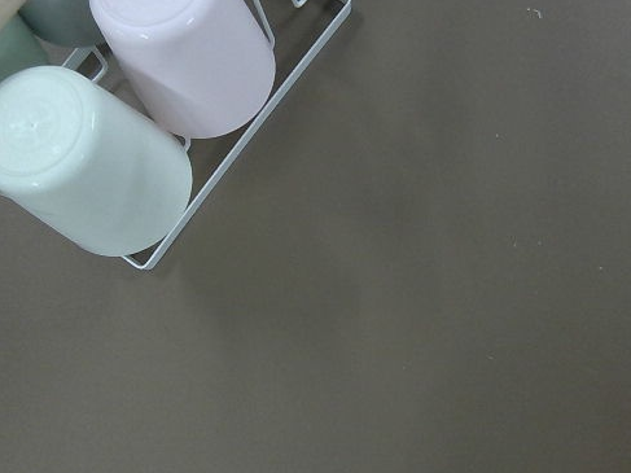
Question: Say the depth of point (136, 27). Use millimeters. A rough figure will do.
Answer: 252

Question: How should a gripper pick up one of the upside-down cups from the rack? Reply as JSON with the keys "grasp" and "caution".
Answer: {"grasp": "Close the gripper gently around the sides of the cup and lift it straight up", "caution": "Avoid squeezing hard or knocking the neighbouring cups and the wire frame"}

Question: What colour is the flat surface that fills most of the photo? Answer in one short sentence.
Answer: The surface is dark greyish brown.

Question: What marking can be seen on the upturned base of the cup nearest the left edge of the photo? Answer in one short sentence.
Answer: It has a raised circular ring with a faint mark in its centre.

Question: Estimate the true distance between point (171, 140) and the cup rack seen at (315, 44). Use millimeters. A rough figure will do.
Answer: 142

